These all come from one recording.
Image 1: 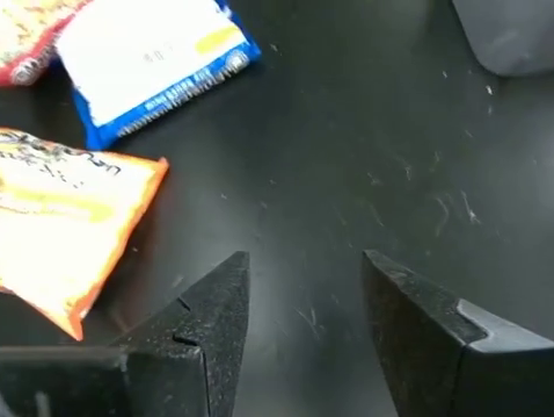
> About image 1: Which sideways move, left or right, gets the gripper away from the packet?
Right
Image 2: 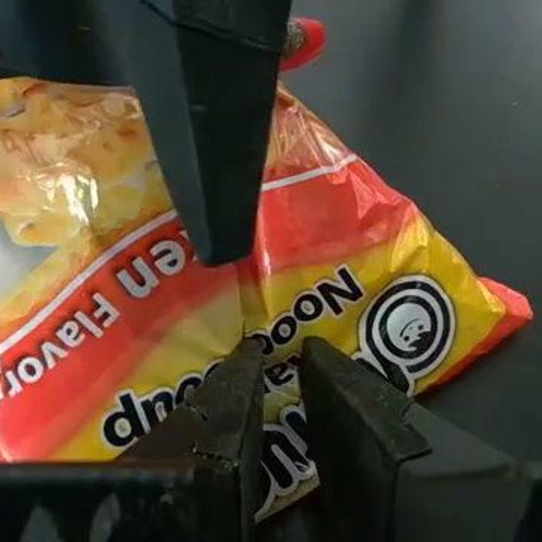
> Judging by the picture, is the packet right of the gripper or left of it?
Left
